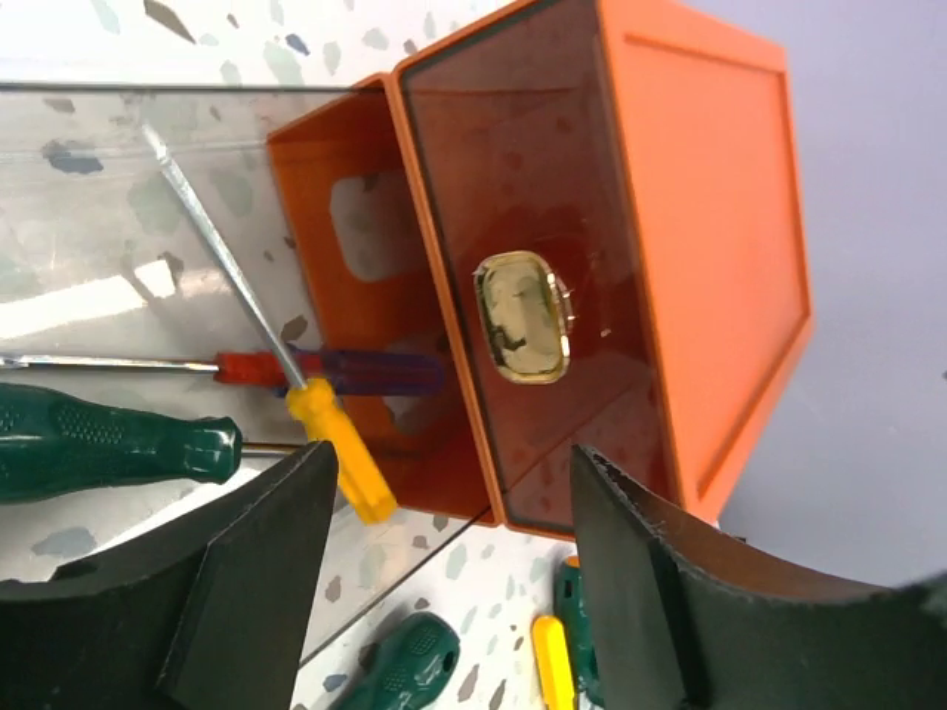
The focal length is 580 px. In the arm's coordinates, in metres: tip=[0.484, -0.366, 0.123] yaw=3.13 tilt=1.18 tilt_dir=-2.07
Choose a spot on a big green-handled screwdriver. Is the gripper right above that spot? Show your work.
Big green-handled screwdriver: pixel (111, 440)
Spot straight below the gripper: (244, 445)
Error right in the image ≈ -0.053 m
Error up in the image ≈ 0.002 m
Image right, in the arm's axes = (cos(yaw), sin(yaw)) = (cos(3.13), sin(3.13)) = (-1.000, 0.012)
Image up, in the arm's axes = (-sin(yaw), cos(yaw)) = (-0.012, -1.000)
Move = error right * image right + error up * image up = -0.053 * (-1.000, 0.012) + 0.002 * (-0.012, -1.000) = (0.053, -0.003) m
Goal = tip + move = (0.484, -0.366) + (0.053, -0.003) = (0.537, -0.369) m
Distance to move = sqrt(0.053^2 + (-0.003)^2) = 0.053 m
Lined up (within 0.02 m)? 0.053 >= 0.02, so no
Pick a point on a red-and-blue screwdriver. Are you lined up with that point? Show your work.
Red-and-blue screwdriver: pixel (318, 367)
Spot straight below the gripper: (244, 445)
Error right in the image ≈ 0.018 m
Error up in the image ≈ 0.029 m
Image right, in the arm's axes = (cos(yaw), sin(yaw)) = (cos(3.13), sin(3.13)) = (-1.000, 0.012)
Image up, in the arm's axes = (-sin(yaw), cos(yaw)) = (-0.012, -1.000)
Move = error right * image right + error up * image up = 0.018 * (-1.000, 0.012) + 0.029 * (-0.012, -1.000) = (-0.018, -0.029) m
Goal = tip + move = (0.484, -0.366) + (-0.018, -0.029) = (0.466, -0.395) m
Distance to move = sqrt((-0.018)^2 + (-0.029)^2) = 0.034 m
Lined up (within 0.02 m)? 0.034 >= 0.02, so no
